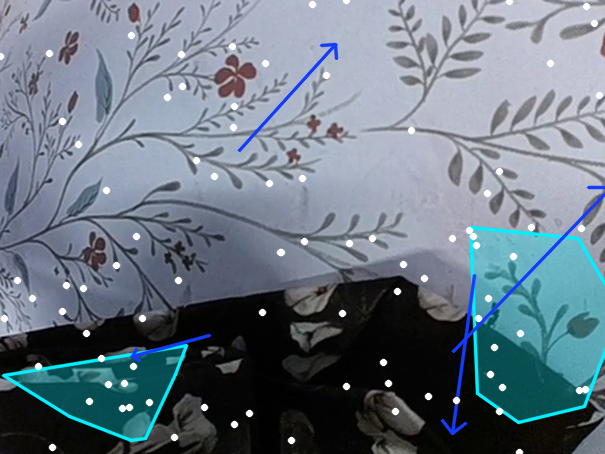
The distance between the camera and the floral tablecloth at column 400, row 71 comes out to 10cm.
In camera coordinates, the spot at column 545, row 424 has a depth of 8cm.
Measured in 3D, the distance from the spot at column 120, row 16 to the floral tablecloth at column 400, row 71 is 12cm.
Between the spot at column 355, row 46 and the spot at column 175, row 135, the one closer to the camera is the spot at column 355, row 46.
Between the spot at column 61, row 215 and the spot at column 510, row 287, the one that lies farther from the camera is the spot at column 61, row 215.
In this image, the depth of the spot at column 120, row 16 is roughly 15cm.
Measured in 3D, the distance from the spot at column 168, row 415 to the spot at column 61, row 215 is 13cm.
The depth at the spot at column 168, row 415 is 8cm.
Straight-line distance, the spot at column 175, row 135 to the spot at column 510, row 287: 11cm.
